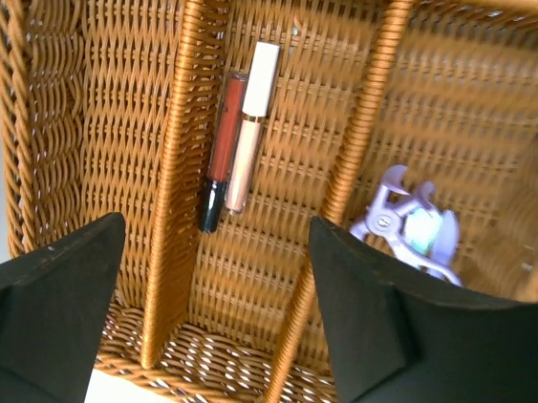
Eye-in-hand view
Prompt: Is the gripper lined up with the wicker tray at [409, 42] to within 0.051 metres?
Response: No.

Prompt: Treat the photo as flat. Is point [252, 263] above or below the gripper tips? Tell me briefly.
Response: In the photo, point [252, 263] is below the gripper tips.

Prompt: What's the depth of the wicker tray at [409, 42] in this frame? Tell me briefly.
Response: It's 0.189 metres away.

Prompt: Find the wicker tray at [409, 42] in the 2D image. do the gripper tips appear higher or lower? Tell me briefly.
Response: In the 2D image, the gripper tips appear lower than the wicker tray at [409, 42].

